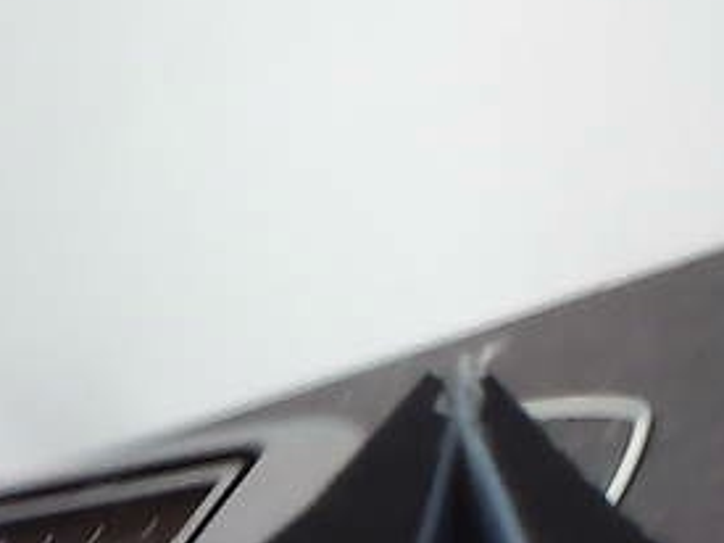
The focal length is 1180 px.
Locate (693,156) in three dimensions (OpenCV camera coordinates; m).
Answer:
(0.228, -0.078, 0.798)

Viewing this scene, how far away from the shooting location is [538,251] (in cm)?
85.5

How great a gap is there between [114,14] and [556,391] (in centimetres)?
40.6

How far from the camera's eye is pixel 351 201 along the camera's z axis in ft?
2.86

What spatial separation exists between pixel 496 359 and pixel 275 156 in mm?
217

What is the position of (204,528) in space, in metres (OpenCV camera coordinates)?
(-0.047, 0.078, 0.377)

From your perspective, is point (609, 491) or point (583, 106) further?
point (583, 106)

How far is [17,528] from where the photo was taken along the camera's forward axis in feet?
1.51

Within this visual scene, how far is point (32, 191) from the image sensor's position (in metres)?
0.92

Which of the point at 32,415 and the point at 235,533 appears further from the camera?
the point at 32,415

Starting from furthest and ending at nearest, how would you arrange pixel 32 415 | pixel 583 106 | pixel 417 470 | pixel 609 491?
pixel 32 415 → pixel 583 106 → pixel 609 491 → pixel 417 470

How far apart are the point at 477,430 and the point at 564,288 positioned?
0.76m

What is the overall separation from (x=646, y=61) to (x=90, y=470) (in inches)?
18.87

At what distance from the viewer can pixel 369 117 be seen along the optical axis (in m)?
0.84

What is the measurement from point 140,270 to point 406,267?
0.680 feet

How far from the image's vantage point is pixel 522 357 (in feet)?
2.67

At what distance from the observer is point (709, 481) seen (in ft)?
1.95

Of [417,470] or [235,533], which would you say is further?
[235,533]

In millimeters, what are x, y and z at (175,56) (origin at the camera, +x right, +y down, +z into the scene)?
(-133, -153, 852)

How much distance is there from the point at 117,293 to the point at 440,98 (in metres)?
0.31

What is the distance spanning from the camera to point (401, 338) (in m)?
0.91

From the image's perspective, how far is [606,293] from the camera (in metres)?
0.84

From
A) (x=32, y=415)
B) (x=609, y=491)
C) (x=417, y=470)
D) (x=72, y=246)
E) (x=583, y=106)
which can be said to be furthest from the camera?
(x=32, y=415)
